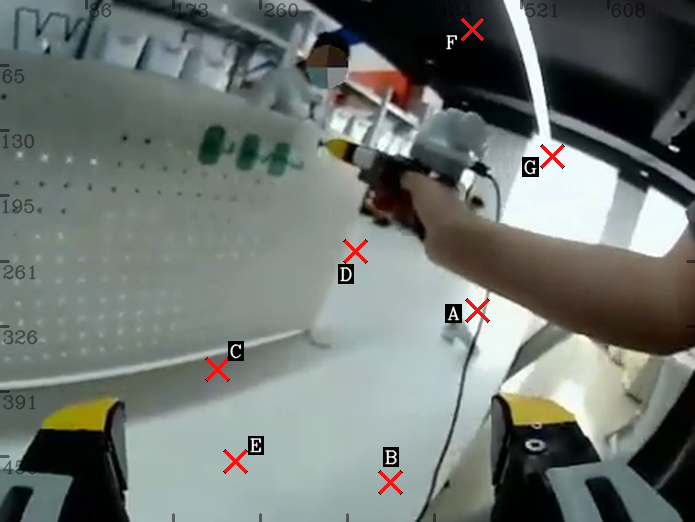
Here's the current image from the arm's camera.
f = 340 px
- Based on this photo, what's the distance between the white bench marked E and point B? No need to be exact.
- about 20 cm
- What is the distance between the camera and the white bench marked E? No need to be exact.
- about 33 cm
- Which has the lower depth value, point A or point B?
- point B
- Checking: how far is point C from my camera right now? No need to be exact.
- about 47 cm
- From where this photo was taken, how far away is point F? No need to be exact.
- about 272 cm
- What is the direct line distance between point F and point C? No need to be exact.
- about 367 cm
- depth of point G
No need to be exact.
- about 466 cm
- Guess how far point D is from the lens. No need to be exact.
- about 135 cm
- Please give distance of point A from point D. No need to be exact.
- about 53 cm
